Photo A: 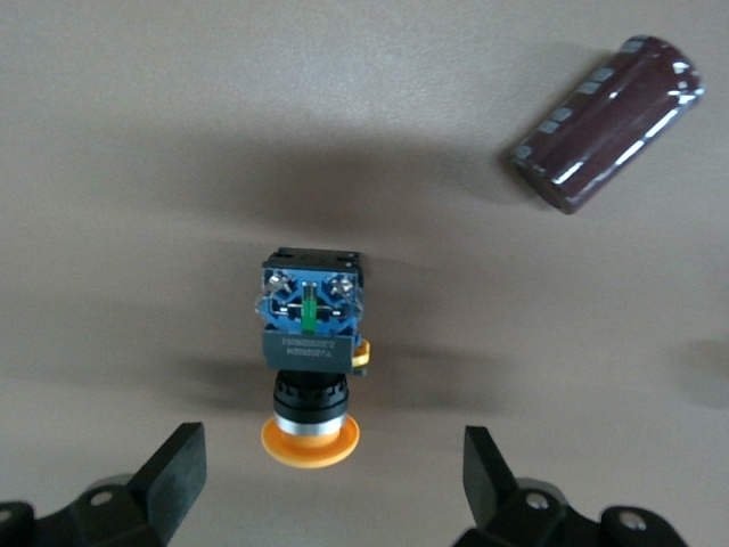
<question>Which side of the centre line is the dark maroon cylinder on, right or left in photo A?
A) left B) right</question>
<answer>B) right</answer>
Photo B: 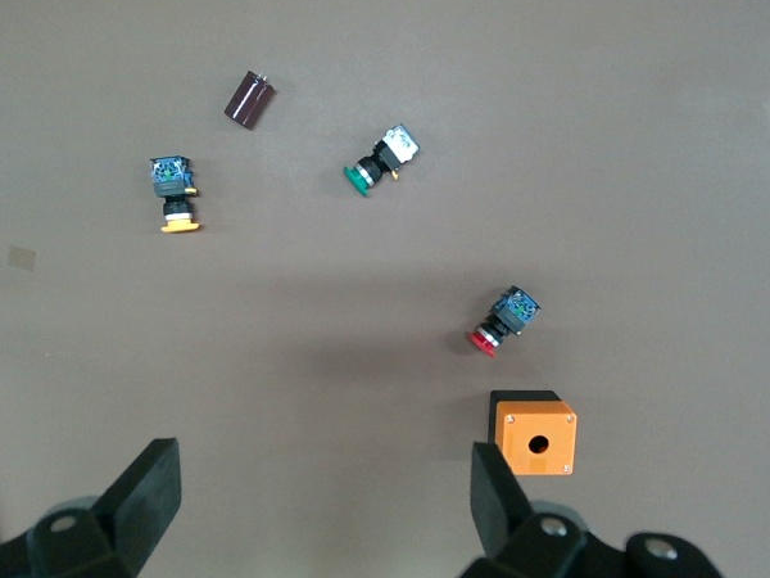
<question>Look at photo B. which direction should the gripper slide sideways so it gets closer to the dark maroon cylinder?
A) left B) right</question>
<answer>A) left</answer>
